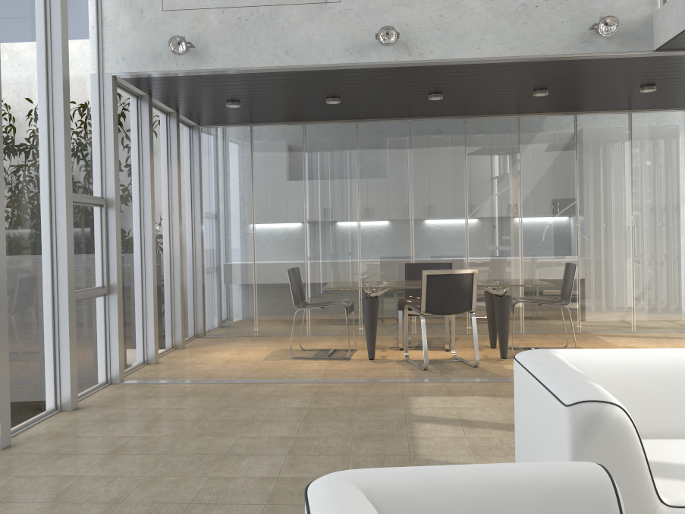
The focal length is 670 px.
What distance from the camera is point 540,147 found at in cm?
828

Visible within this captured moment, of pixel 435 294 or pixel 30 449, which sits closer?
pixel 30 449

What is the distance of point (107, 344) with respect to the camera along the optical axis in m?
5.83

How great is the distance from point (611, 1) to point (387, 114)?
304 centimetres

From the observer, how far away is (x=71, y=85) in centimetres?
526

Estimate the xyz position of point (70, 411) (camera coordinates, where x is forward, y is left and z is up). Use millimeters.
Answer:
(4934, 2006, -1134)

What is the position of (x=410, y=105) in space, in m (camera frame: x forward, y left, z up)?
(7.54, -0.76, 1.69)

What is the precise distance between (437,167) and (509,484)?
280 inches

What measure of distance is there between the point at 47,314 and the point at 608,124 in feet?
21.8

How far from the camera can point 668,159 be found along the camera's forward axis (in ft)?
26.8

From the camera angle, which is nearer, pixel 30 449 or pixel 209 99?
pixel 30 449

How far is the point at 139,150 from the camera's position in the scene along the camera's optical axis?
6692 millimetres

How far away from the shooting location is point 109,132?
5.79m

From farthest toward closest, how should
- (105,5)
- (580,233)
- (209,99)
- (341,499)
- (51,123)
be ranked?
(580,233)
(209,99)
(105,5)
(51,123)
(341,499)

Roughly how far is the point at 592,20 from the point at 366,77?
196 centimetres

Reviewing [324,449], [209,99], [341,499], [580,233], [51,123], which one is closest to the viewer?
[341,499]

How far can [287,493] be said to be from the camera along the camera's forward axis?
3.27 metres

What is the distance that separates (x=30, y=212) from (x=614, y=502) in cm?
425

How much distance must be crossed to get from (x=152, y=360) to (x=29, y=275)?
2.37m

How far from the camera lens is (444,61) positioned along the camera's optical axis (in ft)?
18.4

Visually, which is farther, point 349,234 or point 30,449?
point 349,234

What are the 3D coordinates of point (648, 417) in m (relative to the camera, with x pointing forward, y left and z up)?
(2.81, -1.26, -0.66)

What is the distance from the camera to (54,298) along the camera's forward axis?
4908 mm
